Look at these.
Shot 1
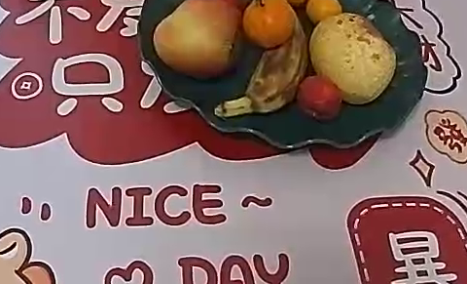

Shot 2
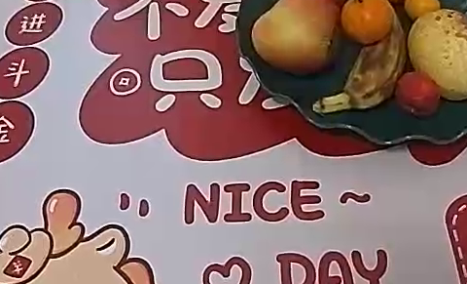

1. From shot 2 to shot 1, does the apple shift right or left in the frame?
left
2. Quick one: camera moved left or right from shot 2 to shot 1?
right
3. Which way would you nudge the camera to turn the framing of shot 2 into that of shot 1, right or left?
right
